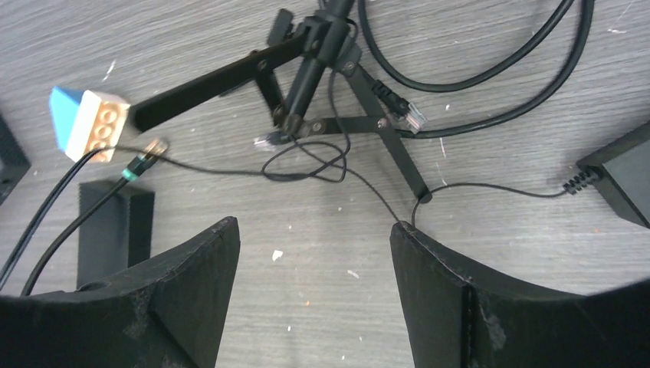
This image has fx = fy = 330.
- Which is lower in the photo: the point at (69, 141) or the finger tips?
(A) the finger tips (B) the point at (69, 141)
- A
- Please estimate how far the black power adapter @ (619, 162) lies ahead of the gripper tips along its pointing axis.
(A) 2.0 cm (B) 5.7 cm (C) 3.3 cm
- C
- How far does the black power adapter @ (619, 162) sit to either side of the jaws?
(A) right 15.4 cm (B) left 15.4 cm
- A
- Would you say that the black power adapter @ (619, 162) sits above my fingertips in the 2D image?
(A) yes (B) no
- A
